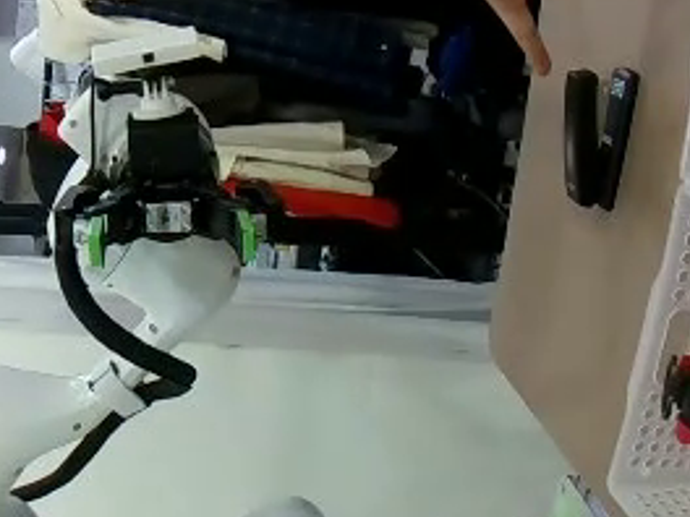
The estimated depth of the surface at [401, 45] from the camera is 187 cm.
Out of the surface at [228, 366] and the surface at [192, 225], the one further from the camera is the surface at [228, 366].
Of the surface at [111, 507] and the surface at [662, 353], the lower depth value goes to the surface at [662, 353].
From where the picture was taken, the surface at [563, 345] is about 86 cm away.
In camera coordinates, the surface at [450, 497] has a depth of 199 cm.
